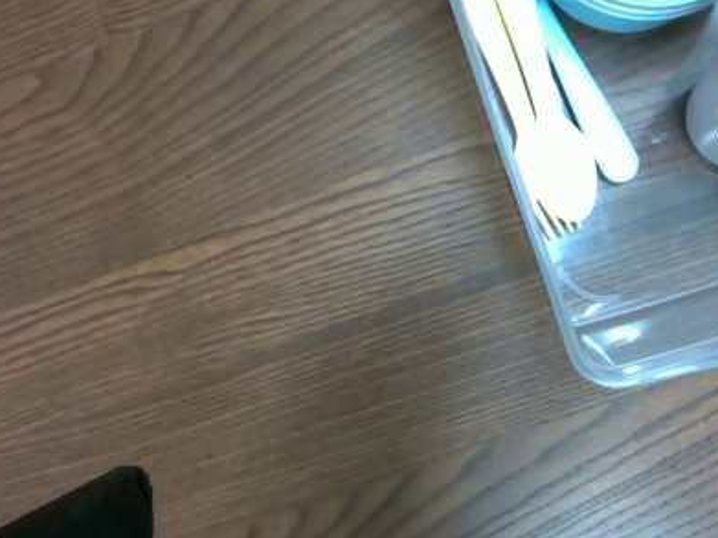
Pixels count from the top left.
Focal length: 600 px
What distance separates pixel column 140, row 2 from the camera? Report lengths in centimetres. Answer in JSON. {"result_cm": 35.7}
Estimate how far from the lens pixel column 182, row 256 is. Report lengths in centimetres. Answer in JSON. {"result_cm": 35.3}
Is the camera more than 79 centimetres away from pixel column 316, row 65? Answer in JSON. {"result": false}
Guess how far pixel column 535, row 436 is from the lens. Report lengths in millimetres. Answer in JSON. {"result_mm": 316}
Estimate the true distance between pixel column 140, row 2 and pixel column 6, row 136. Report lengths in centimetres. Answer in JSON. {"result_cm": 10.8}
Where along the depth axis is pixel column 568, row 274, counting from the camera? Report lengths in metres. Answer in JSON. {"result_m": 0.312}
